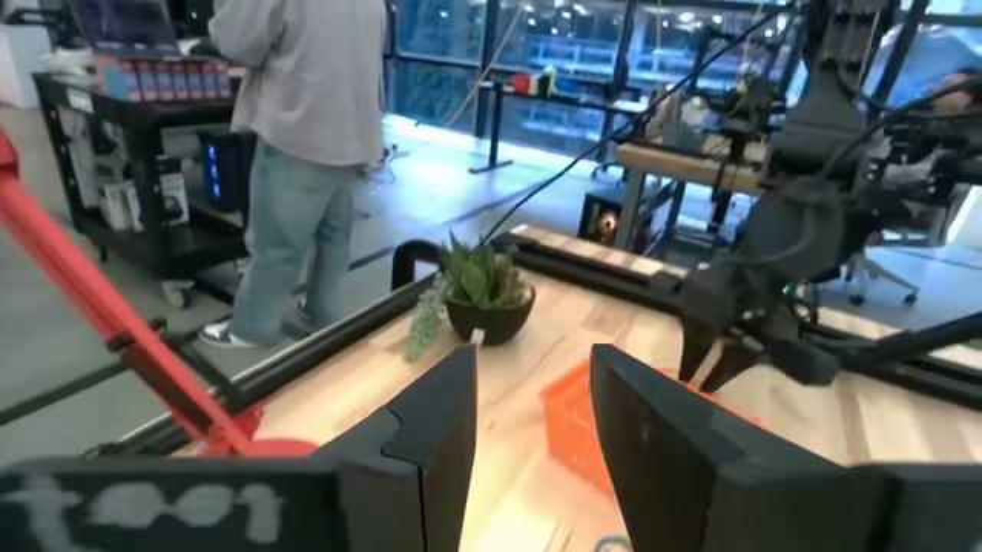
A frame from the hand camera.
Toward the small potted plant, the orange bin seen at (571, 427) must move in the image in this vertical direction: up.
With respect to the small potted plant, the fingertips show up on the right side of the frame.
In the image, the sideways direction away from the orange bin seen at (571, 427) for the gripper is left.
